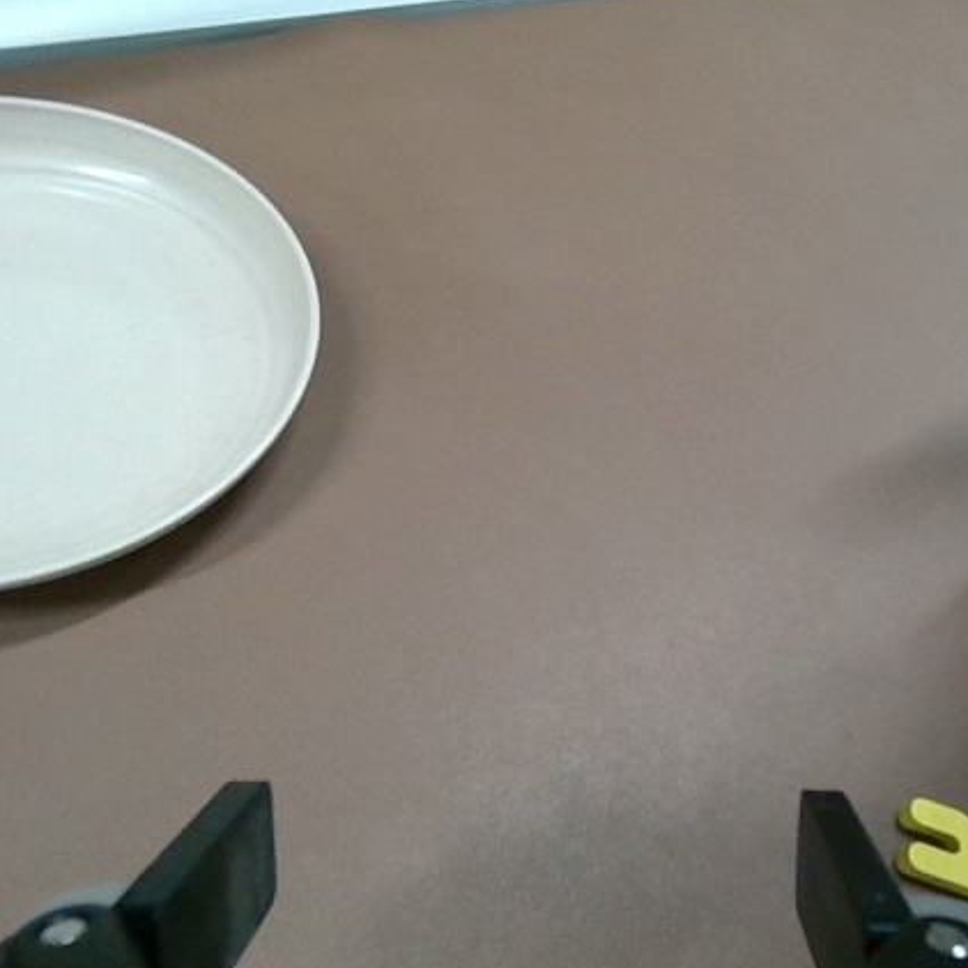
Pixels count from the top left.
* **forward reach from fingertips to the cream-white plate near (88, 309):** 15 centimetres
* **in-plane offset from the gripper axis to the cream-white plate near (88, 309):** 16 centimetres left / 11 centimetres up
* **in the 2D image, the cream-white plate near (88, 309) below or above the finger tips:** above
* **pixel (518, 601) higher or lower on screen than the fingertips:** higher
